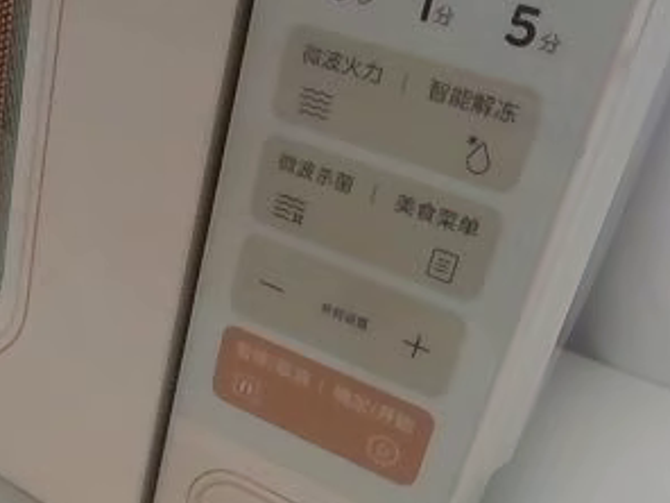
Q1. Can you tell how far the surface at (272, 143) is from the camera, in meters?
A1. 0.215 meters

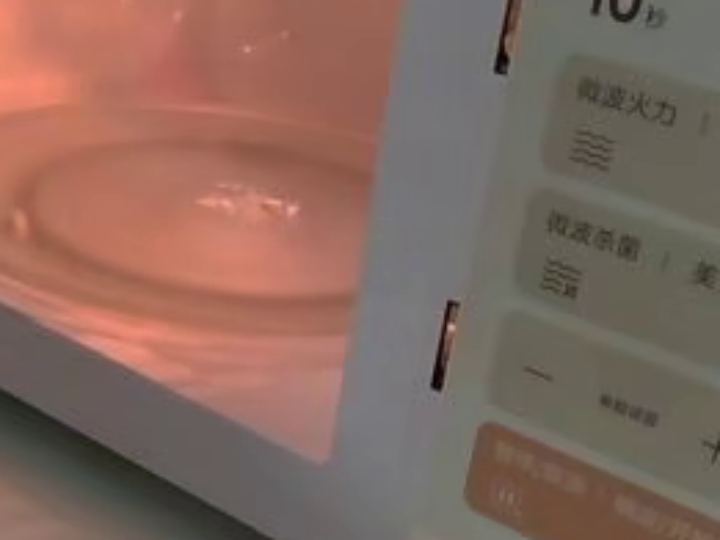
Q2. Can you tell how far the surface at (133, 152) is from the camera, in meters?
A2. 0.517 meters

